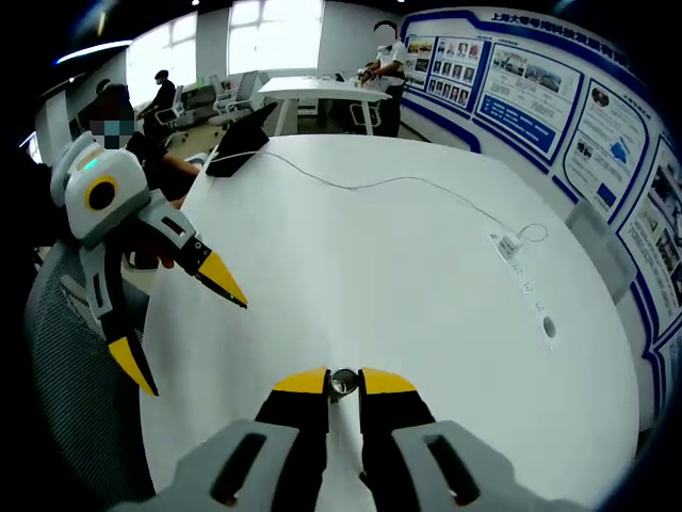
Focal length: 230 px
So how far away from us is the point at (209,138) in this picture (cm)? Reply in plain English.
Estimated at 246.9 cm.
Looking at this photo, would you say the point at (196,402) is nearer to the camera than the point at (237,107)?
yes
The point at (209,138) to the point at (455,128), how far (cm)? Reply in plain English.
My estimate is 342.2 cm.
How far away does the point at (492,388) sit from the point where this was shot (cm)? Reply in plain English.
Roughly 19.6 cm.
